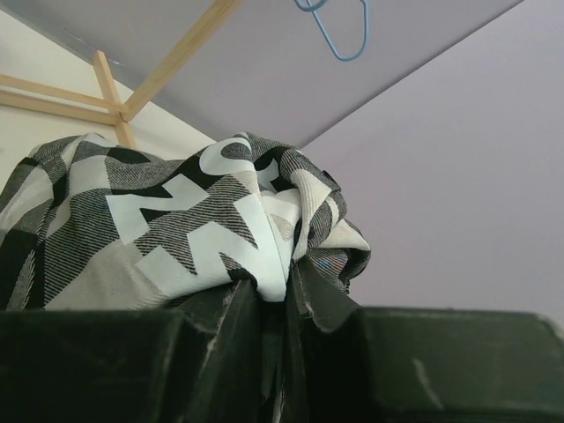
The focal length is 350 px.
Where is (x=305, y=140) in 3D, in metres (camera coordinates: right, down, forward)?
(0.067, -0.179, 0.907)

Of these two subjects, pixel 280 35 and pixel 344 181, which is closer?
pixel 280 35

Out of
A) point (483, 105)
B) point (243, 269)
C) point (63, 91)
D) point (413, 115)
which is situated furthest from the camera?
point (413, 115)

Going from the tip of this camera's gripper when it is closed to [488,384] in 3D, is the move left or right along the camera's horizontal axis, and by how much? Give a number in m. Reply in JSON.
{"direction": "right", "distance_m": 0.021}

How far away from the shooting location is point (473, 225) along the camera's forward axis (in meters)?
0.58

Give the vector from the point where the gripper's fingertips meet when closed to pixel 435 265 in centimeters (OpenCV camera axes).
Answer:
(27.2, 7.9, 44.5)

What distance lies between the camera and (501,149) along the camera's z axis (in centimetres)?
58.8

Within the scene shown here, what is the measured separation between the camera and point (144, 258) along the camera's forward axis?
9.6 centimetres

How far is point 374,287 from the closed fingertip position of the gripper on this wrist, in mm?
550

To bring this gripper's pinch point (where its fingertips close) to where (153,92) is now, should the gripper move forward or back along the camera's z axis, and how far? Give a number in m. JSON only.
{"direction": "forward", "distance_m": 0.388}

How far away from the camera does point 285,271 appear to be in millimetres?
101

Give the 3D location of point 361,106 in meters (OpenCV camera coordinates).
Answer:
(0.196, -0.246, 0.826)

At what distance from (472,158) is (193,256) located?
645 mm

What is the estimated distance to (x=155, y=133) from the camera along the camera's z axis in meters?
0.65

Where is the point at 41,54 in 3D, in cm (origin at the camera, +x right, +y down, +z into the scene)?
(-36.7, -23.9, 52.8)

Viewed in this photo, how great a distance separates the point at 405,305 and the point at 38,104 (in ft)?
2.12

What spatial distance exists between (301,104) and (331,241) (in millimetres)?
722

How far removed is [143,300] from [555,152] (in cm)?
65.5

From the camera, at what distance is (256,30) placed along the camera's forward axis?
0.64 metres

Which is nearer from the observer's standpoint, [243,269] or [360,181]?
[243,269]

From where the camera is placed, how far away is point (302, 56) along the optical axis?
70.2cm

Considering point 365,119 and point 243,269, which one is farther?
point 365,119

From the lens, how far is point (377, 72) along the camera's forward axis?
76.2 cm

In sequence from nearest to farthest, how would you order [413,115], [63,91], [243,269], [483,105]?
[243,269] < [63,91] < [483,105] < [413,115]

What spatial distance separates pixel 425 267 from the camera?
0.60 metres

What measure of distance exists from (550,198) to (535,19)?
13.81 inches
